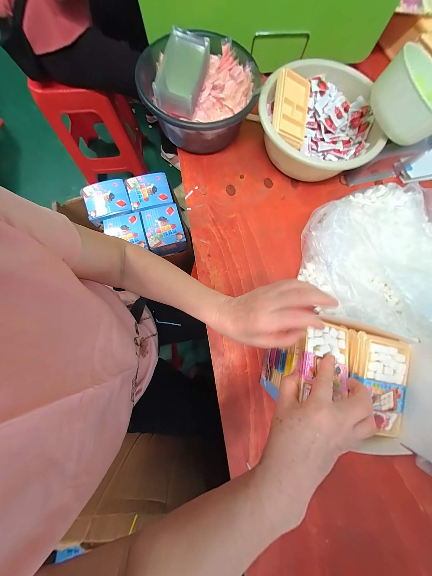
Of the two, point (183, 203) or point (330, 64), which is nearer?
point (330, 64)

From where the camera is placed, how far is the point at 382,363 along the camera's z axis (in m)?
0.265

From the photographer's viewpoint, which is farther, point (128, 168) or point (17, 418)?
point (128, 168)

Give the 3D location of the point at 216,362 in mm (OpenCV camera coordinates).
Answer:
(2, 157, 386)

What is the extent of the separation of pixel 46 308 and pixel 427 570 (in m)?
0.755

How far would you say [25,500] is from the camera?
156 millimetres

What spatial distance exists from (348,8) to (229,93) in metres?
0.265

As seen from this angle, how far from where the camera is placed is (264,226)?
1.469 ft

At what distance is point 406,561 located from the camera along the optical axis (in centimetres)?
33.3

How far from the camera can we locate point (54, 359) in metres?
0.182

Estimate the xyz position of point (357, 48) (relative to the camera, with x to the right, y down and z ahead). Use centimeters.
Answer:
(38.7, -65.5, 49.8)

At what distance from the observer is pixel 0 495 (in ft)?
0.467

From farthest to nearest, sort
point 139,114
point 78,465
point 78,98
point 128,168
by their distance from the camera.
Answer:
point 139,114 > point 128,168 > point 78,98 > point 78,465

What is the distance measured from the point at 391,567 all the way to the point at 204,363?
31.96 inches

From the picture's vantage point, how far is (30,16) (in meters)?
0.538

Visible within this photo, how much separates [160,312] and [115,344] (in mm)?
222

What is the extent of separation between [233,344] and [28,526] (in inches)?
12.54

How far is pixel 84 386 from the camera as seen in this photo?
206 millimetres

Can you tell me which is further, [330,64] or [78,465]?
[330,64]

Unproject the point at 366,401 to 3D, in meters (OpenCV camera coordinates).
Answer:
(0.179, 0.135, 0.217)

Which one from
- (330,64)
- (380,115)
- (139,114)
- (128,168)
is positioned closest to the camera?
(380,115)

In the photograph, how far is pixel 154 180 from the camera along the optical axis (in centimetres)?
74.3

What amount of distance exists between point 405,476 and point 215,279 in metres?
0.549
